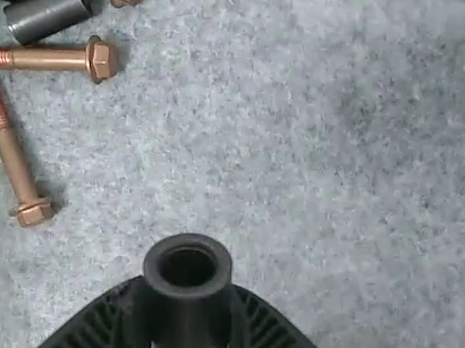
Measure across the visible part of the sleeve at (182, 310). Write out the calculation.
Physical size: about 2.0 cm
Endpoints: (145, 314), (232, 307)
Apparent size = sqrt((232 - 145)^2 + (314 - 307)^2) = 87 px
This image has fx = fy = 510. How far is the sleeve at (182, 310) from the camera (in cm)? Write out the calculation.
Distance from the camera = focal length * physical size / apparent size = 510 * 2.0 / 87 = 11.7 cm
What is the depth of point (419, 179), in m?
0.232
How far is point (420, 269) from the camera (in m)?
0.236
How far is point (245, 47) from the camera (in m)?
0.231
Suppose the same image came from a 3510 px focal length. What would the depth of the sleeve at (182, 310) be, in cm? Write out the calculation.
Distance from the camera = focal length * physical size / apparent size = 3510 * 2.0 / 87 = 80.7 cm
